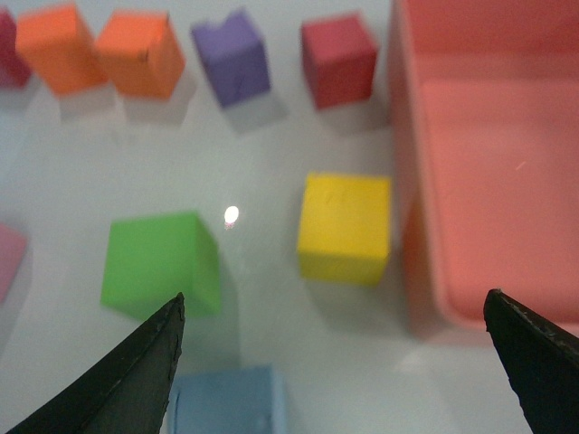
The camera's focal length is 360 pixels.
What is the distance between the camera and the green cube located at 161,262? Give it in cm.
Depth: 23.8 cm.
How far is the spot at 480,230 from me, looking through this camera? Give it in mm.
I'd say 302 mm.
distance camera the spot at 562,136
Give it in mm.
The camera is 341 mm from the spot at 562,136.
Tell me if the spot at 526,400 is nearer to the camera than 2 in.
no
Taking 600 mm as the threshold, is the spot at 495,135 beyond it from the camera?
no
